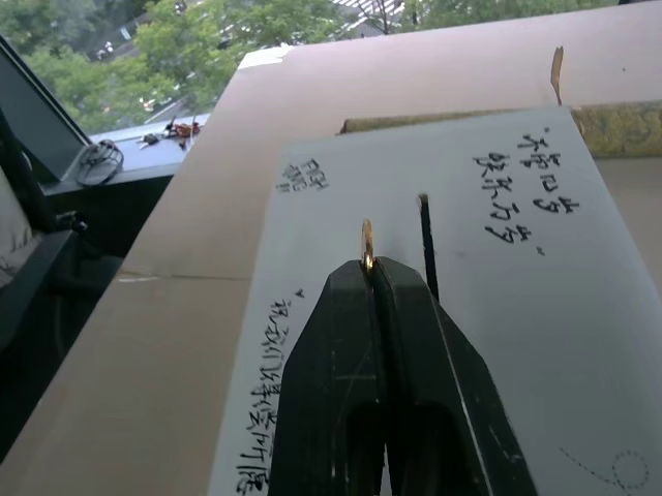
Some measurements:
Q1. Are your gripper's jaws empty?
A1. No, they are holding a small gold-coloured object.

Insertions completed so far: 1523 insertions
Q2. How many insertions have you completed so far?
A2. 1523 insertions

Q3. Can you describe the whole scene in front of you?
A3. My black gripper is holding a small, thin gold-coloured object above a white panel with a narrow dark slot and black handwriting on it. The panel sits on a pale tabletop, with a yellowish patterned item behind it. Green trees are visible through a window, and some small items and a cable lie near the sill on the left.

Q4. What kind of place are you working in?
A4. I am working at a pale tabletop indoors, beside a window that looks out on green trees.

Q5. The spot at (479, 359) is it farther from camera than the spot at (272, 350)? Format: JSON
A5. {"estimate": false}

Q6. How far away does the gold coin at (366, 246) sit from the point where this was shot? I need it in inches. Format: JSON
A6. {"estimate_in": 4.0}

